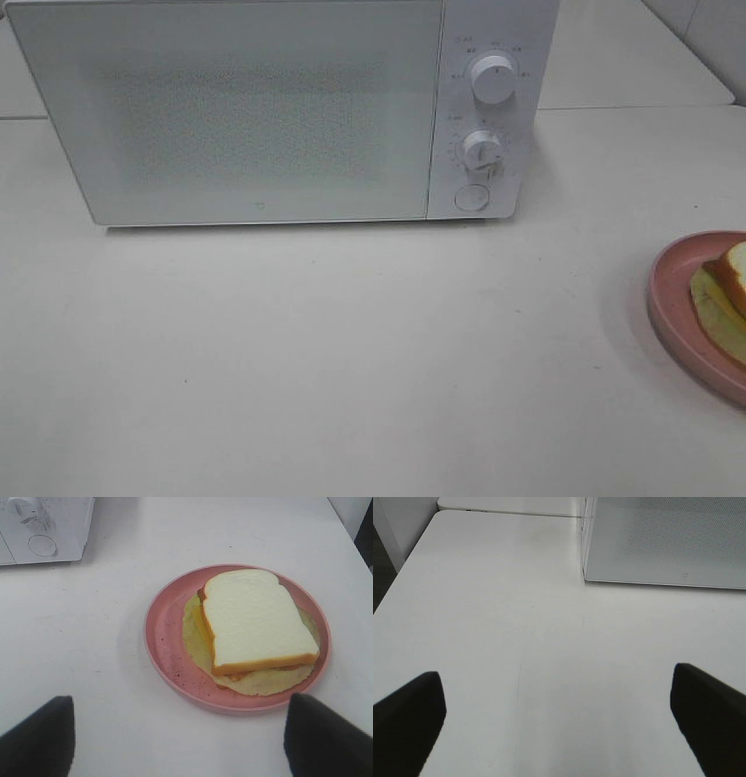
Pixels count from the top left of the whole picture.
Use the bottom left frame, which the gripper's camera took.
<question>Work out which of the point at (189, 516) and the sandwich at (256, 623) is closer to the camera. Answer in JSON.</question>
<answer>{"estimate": "sandwich at (256, 623)"}</answer>
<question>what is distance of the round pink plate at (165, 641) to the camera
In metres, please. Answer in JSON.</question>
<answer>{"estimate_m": 0.433}</answer>
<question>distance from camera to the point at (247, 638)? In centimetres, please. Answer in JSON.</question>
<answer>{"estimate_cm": 37.7}</answer>
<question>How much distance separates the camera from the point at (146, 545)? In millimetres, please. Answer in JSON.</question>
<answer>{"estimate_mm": 553}</answer>
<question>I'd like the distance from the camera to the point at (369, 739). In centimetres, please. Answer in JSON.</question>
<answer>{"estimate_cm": 9.1}</answer>
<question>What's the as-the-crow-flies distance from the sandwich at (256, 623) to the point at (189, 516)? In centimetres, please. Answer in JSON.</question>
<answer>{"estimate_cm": 28.8}</answer>
